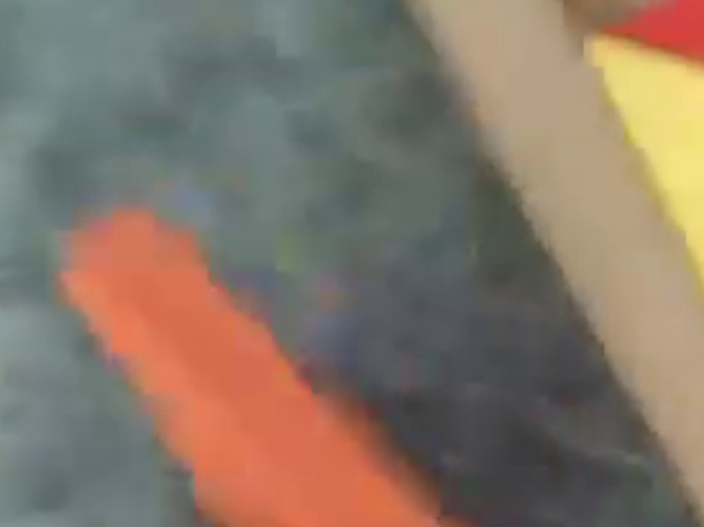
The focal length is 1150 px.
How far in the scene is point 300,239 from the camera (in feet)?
0.381

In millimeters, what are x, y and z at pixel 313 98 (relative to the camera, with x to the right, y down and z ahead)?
(-4, -16, 114)

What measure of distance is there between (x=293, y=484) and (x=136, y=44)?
0.147 ft

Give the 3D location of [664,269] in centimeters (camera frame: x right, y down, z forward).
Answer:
(3.0, 0.1, 11.2)

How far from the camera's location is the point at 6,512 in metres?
0.121

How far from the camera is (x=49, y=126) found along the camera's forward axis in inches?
4.52

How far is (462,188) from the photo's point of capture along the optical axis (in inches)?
4.53

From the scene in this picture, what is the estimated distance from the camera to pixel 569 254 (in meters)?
0.112

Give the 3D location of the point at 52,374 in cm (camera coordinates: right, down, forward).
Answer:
(-3.1, 1.1, 11.9)

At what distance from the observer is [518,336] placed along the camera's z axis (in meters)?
0.117

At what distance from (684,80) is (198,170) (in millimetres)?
47

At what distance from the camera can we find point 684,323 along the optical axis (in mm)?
113

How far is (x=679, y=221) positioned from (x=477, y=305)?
0.021 meters

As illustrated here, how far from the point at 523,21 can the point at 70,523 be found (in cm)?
6.8

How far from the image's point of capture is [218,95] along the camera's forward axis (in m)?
0.114

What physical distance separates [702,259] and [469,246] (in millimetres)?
22

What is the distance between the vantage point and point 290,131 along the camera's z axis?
0.376 feet
